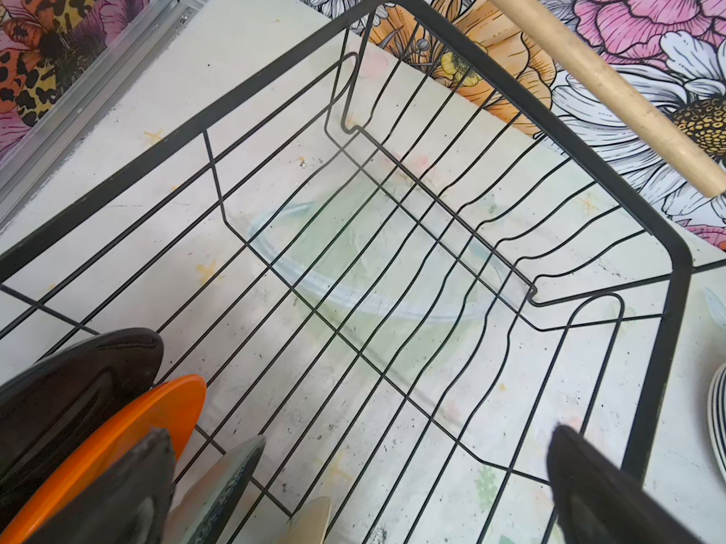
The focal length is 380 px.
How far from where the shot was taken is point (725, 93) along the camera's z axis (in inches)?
14.92

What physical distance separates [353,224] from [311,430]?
178 mm

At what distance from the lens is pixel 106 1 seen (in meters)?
0.377

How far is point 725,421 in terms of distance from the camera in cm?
41.1

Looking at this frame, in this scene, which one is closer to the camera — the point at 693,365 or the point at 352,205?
the point at 352,205

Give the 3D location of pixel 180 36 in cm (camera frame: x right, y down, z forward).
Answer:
(-19.6, -23.6, 38.7)

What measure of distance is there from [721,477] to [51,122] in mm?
782

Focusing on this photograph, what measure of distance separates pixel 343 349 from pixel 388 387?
0.168ft

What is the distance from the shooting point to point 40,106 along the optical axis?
0.361 metres

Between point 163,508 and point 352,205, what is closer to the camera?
point 163,508

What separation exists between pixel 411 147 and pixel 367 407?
252 mm

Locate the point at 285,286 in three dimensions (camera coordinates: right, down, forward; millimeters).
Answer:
(-70, 11, 347)

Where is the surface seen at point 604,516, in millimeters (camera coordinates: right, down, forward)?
(49, 46, 82)

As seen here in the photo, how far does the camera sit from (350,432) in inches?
13.05

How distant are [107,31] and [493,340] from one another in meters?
0.518

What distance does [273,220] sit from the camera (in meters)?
0.358

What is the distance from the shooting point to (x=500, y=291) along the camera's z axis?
409mm

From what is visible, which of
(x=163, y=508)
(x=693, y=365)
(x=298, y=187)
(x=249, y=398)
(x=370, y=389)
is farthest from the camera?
(x=693, y=365)

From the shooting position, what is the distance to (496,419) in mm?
372

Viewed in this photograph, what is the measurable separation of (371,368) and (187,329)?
15.9 centimetres

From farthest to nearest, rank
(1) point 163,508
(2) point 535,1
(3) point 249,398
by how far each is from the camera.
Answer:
(3) point 249,398, (2) point 535,1, (1) point 163,508

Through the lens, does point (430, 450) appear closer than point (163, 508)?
No

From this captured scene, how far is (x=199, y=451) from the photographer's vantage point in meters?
0.295
